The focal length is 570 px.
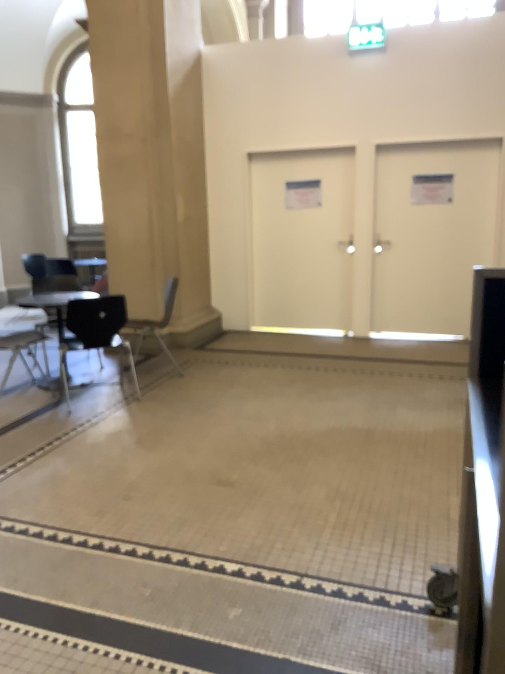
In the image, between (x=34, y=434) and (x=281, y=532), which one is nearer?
(x=281, y=532)

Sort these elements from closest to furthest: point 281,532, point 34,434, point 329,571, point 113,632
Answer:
point 113,632, point 329,571, point 281,532, point 34,434

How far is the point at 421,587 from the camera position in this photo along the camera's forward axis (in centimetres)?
212

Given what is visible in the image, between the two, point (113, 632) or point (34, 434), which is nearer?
point (113, 632)

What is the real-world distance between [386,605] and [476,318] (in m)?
1.06

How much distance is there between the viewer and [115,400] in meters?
4.31

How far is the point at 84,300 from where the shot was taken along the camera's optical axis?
425 centimetres

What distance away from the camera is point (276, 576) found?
2191 mm

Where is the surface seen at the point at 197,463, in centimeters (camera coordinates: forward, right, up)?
(319, -31, -72)

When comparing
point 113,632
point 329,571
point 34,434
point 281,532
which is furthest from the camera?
point 34,434

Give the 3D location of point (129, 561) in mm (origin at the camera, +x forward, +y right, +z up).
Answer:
(2314, -506, -915)

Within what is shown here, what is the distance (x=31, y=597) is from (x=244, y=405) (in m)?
2.22

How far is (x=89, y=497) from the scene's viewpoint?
2.82 m

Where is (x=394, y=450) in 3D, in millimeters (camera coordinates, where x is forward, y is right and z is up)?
(3293, 814, -664)

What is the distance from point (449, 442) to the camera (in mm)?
3379

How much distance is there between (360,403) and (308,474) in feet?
3.98

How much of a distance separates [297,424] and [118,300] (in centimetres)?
161

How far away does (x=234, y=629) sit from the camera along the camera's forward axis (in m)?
1.91

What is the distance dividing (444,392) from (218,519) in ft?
7.56

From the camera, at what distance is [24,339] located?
13.8ft

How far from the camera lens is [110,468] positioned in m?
3.14

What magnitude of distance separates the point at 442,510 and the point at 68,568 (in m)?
1.65
